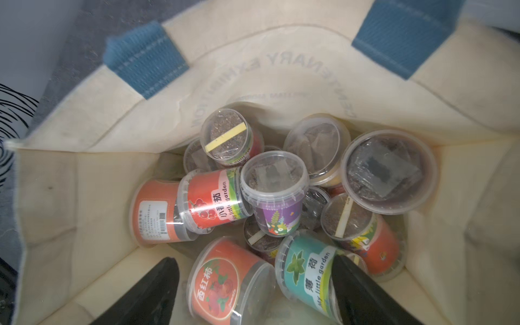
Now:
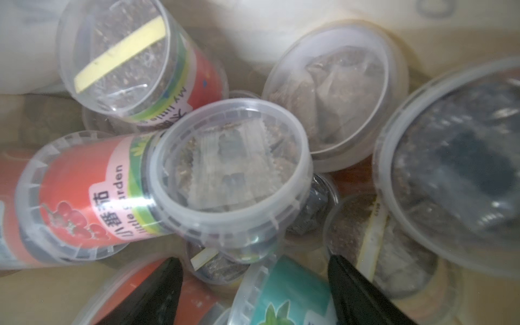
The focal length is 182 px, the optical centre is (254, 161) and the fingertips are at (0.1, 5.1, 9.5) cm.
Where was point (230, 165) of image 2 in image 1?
[272, 179]
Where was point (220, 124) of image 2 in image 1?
[265, 163]
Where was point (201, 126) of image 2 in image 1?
[256, 164]
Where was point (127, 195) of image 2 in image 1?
[228, 194]
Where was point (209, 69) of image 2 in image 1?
[257, 138]
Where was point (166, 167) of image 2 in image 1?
[245, 181]
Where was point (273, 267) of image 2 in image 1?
[295, 237]
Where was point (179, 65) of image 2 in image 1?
[249, 139]
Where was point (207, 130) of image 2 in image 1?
[259, 165]
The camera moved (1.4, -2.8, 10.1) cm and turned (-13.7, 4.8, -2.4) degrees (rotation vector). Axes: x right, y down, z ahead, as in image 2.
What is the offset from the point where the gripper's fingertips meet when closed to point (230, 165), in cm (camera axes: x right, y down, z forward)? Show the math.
Same point in image 1: (272, 179)
Lens distortion: small, but non-square pixels can throw off triangulation
Depth by eye ≈ 7.4 cm
Right of the camera = (x − centre x) × depth / focal length = (230 − 254) × 7.4 / 182 = -1.0 cm
Down from the camera = (y − centre y) × depth / focal length = (165 − 161) × 7.4 / 182 = 0.2 cm
From the fingertips = (right, down, depth) − fingertips = (-1.0, 0.2, 7.4) − (0.1, 5.1, 9.5) = (-1.1, -4.9, -2.1) cm
Between the fingers? no
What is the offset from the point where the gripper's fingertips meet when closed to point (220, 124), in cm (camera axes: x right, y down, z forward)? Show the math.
Same point in image 1: (265, 163)
Lens distortion: small
Corrected for the turn = (265, 163) rotated by (13.7, -4.8, 2.4) degrees = (251, 119)
Disparity in x = 251 − 220 = 31 px
Pixels from centre = 251 − 254 = -3 px
Depth = (focal length × move right − pixels from centre × move ahead) / disparity = (182 × 1.4 − (-3) × 10.1) / 31 = (254.8 − (-30.3)) / 31 = 285.1 / 31 = 9.2 cm
Right of the camera ≈ -1.7 cm
Down from the camera ≈ -1.7 cm
From the fingertips = (right, down, depth) − fingertips = (-1.7, -1.7, 9.2) − (0.1, 5.1, 9.5) = (-1.8, -6.8, -0.3) cm
Between the fingers? no
